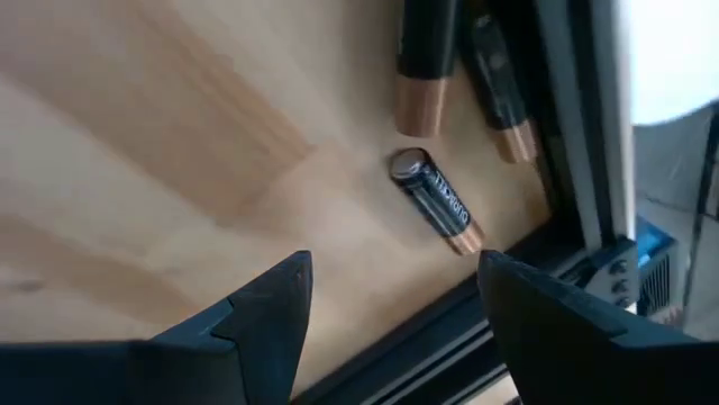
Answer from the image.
how much do i slide the jaws over and up or down so they're lined up on the black frame rail seen at (472, 326)
Aligning the claw with the black frame rail seen at (472, 326) in the end effector's frame takes 3.5 centimeters to the right and 5.0 centimeters down.
How far does the hand have to reach forward to get level with the black frame rail seen at (472, 326)?
In the pointing direction, the distance still to close between the jaws and the black frame rail seen at (472, 326) is 3.3 centimeters.
